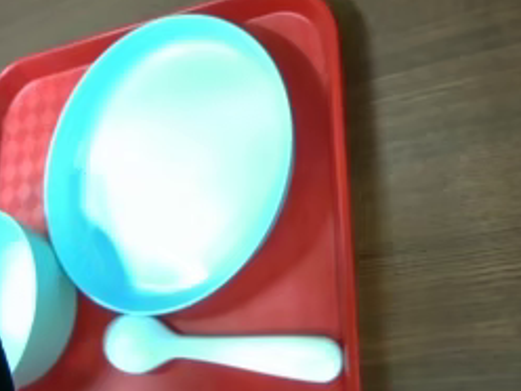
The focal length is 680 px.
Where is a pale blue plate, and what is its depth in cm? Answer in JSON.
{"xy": [169, 165], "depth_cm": 43.1}
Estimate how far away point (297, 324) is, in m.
0.363
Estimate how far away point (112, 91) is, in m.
0.462
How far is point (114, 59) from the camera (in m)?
0.457
